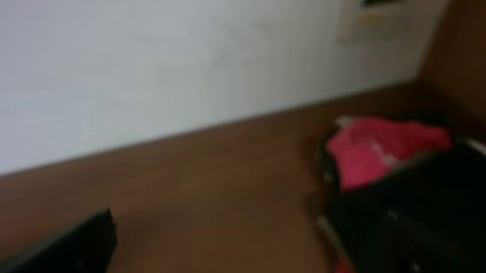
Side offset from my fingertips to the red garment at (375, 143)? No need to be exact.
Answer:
0.21 meters right
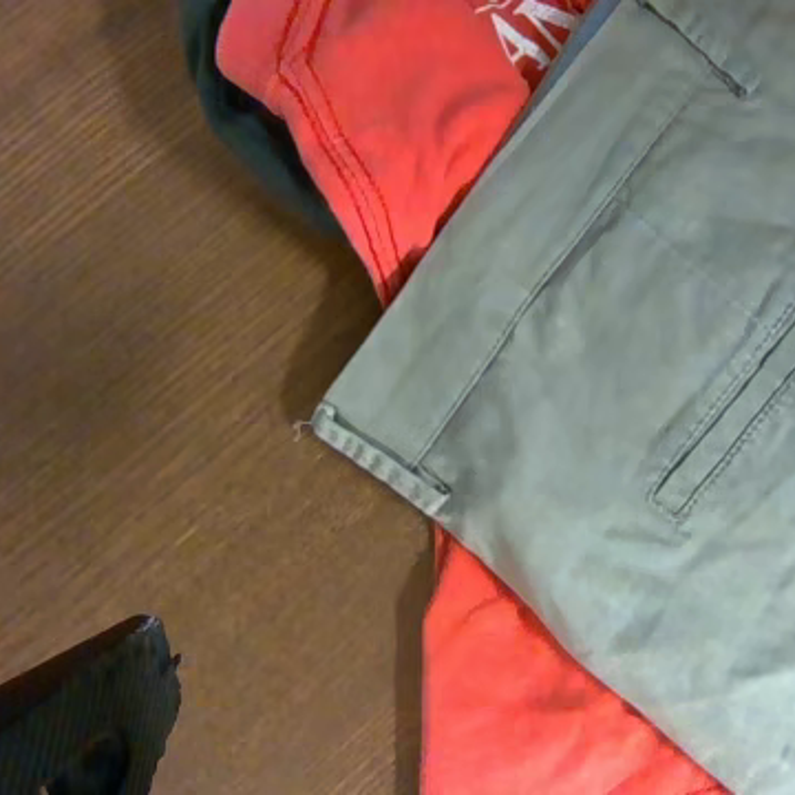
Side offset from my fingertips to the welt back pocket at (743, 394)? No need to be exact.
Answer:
0.08 meters right
